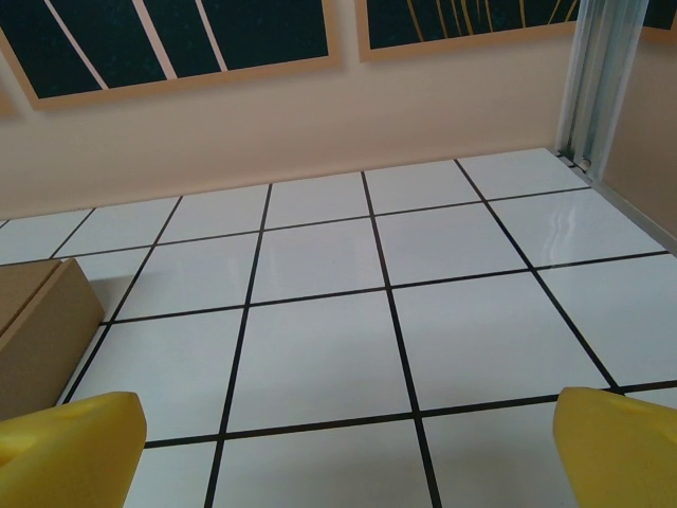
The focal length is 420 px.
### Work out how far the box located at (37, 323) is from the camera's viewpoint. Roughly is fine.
Around 24 cm

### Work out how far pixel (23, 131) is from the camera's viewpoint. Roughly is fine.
Around 45 cm

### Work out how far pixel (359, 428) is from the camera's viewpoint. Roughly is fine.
Around 21 cm

